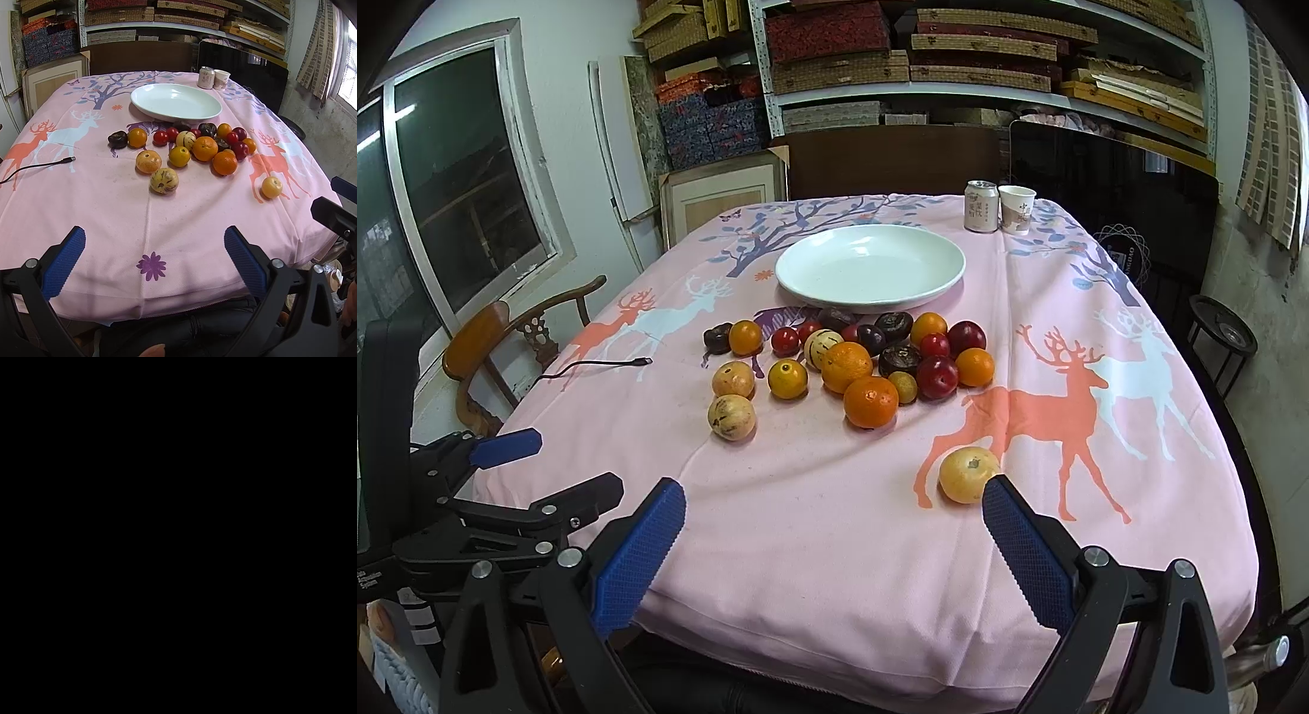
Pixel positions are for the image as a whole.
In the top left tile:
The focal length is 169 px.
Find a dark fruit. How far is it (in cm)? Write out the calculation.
Pixel: (117, 139)
Edges: (108, 141), (128, 139)
Size in the image = √((128 - 108)² + (141 - 139)²) = 20 px
Physical size ≈ 3.9 cm
Depth = focal length × physical size / size in the image = 169 × 3.9 / 20 = 33.0 cm
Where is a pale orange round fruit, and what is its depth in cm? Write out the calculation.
Pixel: (149, 162)
Edges: (135, 162), (161, 162)
Size in the image = 161 - 135 = 26 px
Physical size ≈ 4.3 cm
Depth = focal length × physical size / size in the image = 169 × 4.3 / 26 = 27.9 cm
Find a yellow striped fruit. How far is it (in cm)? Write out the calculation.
Pixel: (164, 180)
Edges: (151, 177), (178, 183)
Size in the image = √((178 - 151)² + (183 - 177)²) = 28 px
Physical size ≈ 4.1 cm
Depth = focal length × physical size / size in the image = 169 × 4.1 / 28 = 24.7 cm
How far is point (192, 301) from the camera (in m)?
0.162
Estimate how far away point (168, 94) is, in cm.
50.1
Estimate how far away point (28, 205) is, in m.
0.224
